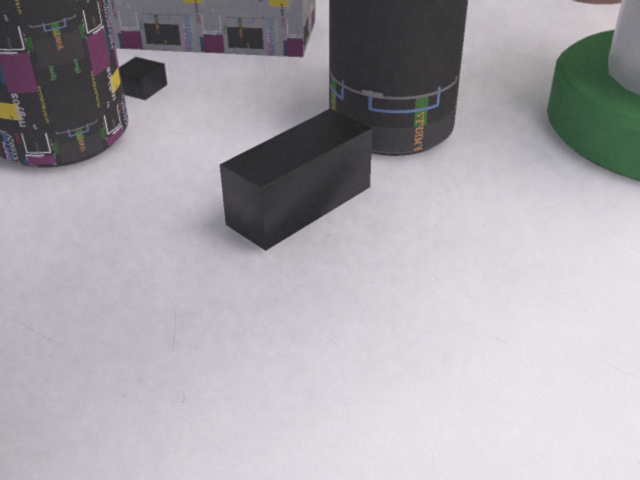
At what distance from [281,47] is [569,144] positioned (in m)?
0.209

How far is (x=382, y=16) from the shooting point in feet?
1.299

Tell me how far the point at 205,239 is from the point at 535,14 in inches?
13.88

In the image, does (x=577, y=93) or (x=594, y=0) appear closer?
(x=577, y=93)

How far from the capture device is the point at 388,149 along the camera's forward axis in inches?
17.41

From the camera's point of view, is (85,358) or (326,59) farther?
(326,59)

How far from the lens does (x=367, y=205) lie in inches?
16.22

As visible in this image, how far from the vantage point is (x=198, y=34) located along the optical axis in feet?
1.800

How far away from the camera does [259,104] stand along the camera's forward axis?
498 millimetres

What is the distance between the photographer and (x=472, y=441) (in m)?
0.294

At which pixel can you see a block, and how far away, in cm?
(296,177), 37.4 cm

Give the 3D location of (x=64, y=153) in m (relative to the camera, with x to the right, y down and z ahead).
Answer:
(-0.139, -0.047, 0.433)

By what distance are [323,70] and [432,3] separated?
151 millimetres

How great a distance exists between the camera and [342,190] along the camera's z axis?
0.406 m

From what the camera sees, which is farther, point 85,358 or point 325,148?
point 325,148

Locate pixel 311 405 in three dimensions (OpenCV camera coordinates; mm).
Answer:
(-3, 64, 308)

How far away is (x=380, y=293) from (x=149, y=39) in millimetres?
296

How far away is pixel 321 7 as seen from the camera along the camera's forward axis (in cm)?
62.0
